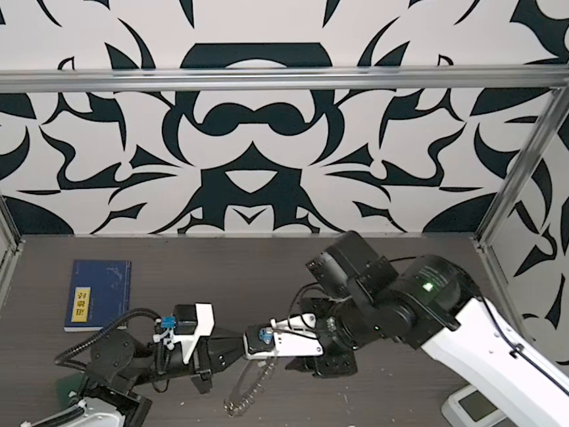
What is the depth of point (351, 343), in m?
0.579
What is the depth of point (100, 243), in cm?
123.7
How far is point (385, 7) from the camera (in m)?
0.869
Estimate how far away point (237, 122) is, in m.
1.046
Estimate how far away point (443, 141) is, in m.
1.079
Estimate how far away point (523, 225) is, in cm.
113.4
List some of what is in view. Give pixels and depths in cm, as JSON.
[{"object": "blue booklet", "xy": [99, 294], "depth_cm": 110.3}]
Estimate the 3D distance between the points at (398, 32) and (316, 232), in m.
0.504
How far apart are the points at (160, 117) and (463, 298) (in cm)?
75.7
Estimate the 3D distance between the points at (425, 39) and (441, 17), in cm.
4.1
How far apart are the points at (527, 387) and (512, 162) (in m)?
0.857
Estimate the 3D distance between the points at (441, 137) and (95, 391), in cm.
88.2
